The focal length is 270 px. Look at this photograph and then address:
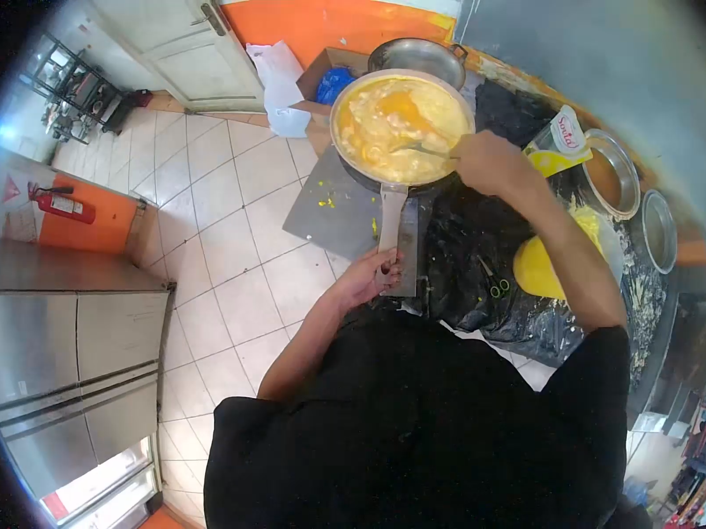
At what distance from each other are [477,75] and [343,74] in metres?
0.590

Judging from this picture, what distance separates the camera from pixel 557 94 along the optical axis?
0.616 metres

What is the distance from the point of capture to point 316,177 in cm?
72.7

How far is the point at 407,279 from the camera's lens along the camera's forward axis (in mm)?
638

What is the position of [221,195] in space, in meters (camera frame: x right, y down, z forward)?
(-0.856, -0.445, 1.571)

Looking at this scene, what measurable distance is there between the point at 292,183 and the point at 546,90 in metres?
1.403

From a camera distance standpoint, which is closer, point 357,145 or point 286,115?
point 357,145

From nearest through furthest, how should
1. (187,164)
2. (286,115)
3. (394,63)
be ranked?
(394,63), (286,115), (187,164)

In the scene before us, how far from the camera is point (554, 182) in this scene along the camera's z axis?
0.639 meters

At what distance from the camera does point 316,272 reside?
153.0 centimetres

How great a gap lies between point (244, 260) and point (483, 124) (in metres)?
1.420

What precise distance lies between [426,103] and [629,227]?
2.814 ft

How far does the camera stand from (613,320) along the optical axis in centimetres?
20.3

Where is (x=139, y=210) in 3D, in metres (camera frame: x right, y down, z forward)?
(-1.655, -0.424, 1.578)

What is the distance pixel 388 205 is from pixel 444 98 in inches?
11.58

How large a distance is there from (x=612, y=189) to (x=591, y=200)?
144mm

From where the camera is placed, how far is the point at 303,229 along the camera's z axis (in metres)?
0.715

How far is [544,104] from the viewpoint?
0.653 meters

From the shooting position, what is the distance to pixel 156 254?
5.179ft

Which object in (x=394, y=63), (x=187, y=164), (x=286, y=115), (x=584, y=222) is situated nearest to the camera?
(x=584, y=222)

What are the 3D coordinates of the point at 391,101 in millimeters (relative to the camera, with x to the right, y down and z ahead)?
(77, -360, 518)

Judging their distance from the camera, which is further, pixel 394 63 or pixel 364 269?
pixel 394 63
